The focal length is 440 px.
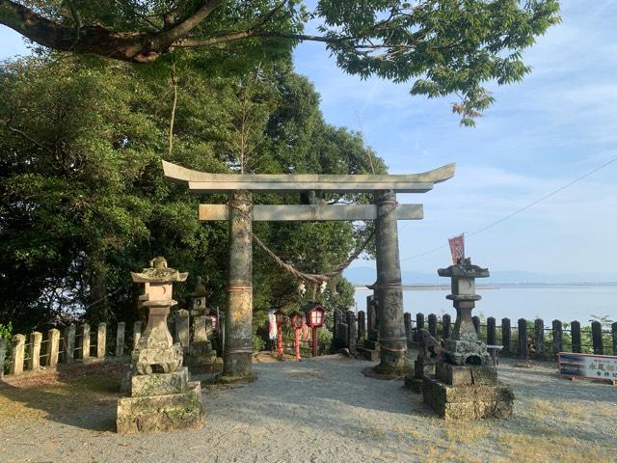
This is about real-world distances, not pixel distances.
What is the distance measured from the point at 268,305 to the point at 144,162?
8442 millimetres

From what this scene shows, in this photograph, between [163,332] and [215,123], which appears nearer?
[163,332]

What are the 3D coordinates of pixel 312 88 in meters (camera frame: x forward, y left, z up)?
(19.55, -0.19, 6.36)

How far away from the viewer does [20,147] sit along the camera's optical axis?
32.4 feet

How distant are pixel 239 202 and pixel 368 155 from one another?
12.2 meters

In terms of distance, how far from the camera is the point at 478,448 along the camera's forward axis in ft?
15.6

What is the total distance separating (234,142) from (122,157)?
5426 mm

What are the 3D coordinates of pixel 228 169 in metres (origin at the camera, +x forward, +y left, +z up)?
(12.75, 2.33, 1.80)

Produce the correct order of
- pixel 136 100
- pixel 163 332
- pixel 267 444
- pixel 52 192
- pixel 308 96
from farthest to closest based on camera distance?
pixel 308 96 → pixel 136 100 → pixel 52 192 → pixel 163 332 → pixel 267 444

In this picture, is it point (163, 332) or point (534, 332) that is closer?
point (163, 332)

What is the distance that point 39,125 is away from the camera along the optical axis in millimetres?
9031

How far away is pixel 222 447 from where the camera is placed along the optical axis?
4.94 meters

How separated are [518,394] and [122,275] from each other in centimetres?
1009

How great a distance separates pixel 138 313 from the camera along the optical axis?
13.3m

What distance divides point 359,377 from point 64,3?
797 cm

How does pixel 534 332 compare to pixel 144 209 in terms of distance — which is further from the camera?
pixel 534 332

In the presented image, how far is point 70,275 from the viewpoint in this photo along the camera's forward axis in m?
12.4

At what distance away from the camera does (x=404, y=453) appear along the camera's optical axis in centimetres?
462

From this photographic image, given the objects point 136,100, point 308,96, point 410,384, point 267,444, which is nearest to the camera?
point 267,444

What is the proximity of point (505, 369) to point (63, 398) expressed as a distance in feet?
29.6

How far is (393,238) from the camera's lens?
920 cm

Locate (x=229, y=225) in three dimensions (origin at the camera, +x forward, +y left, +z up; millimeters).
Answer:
(8789, 1570, 125)

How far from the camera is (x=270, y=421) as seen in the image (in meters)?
5.93
